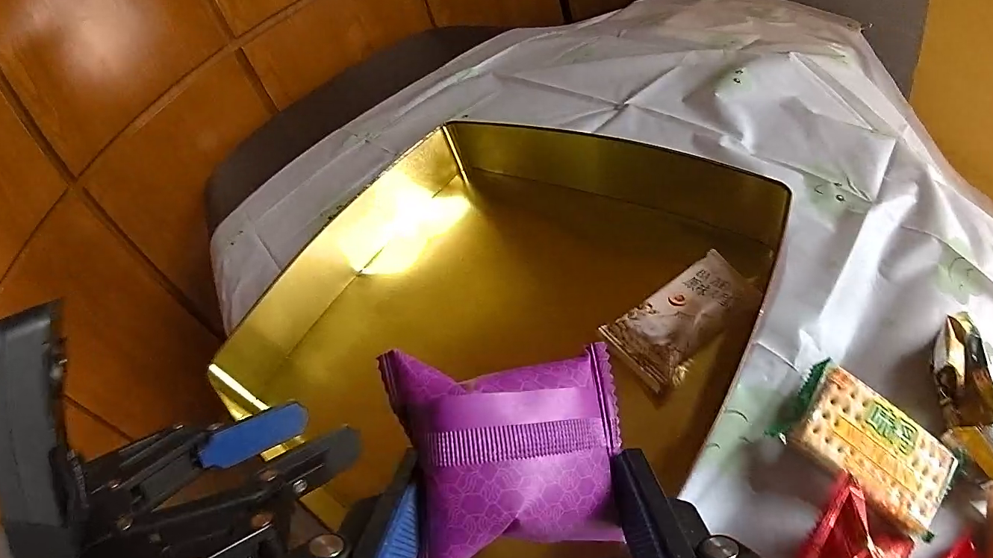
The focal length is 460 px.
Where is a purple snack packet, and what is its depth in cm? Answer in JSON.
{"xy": [511, 459], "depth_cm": 9.5}
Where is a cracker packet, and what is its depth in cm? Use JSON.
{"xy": [869, 451], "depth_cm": 16.4}
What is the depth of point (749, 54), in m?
0.372
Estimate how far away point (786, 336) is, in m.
0.223
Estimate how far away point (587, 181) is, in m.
0.320
